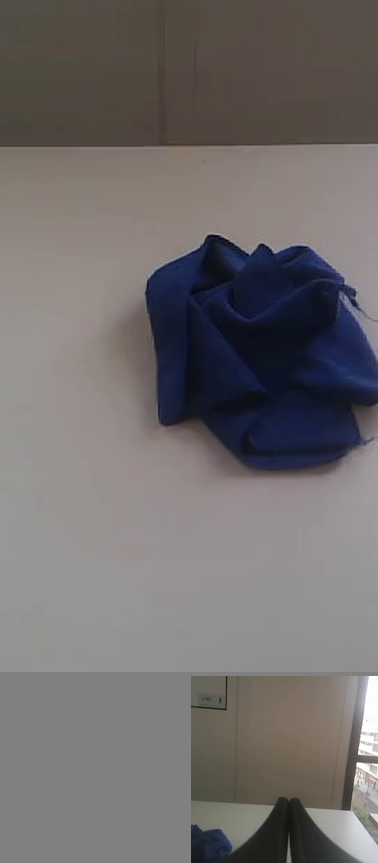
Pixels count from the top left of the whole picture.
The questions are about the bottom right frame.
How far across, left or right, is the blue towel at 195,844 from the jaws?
left 0.182 m
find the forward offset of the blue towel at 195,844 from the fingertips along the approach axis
around 0.204 m
